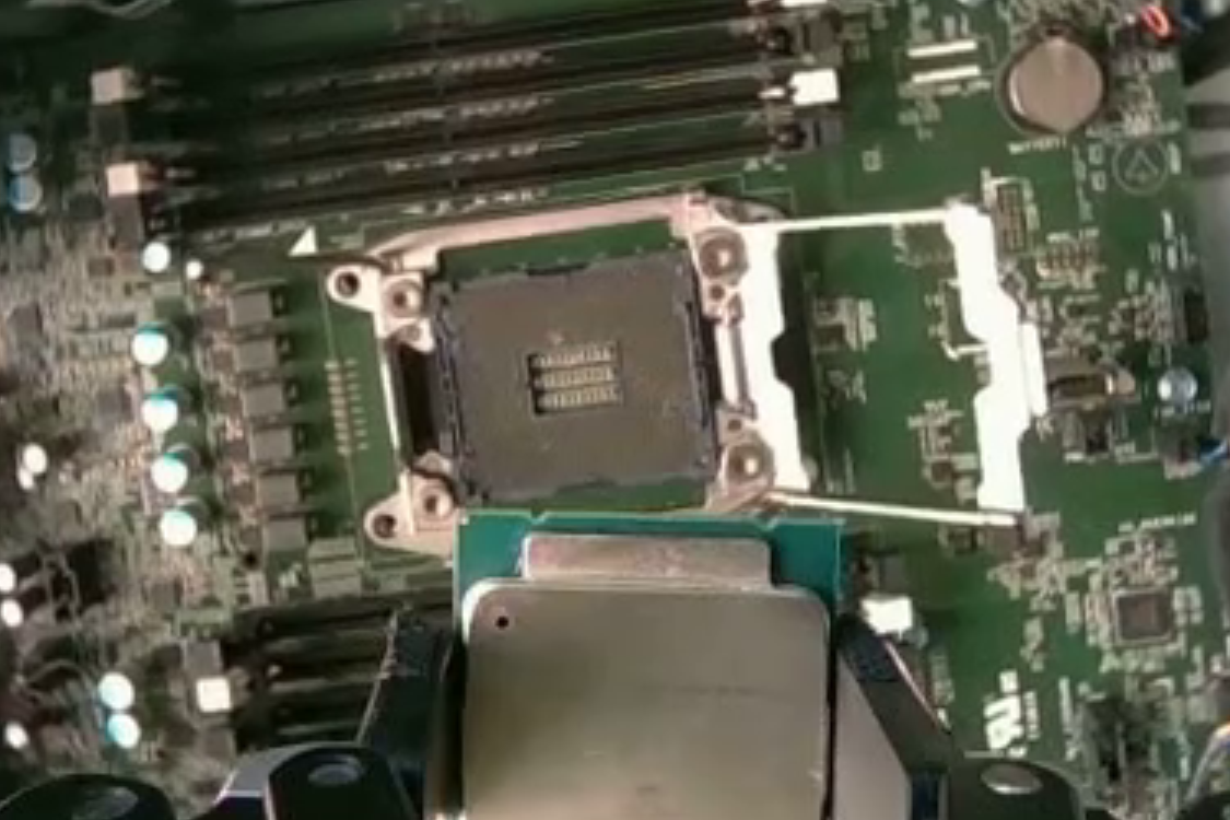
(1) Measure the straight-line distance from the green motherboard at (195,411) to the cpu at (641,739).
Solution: 176 millimeters
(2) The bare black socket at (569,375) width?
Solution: 59 millimeters
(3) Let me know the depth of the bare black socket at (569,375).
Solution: 292 millimeters
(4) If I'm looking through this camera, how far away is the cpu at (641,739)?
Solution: 149 millimeters
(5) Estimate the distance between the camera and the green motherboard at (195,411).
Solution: 297 millimeters
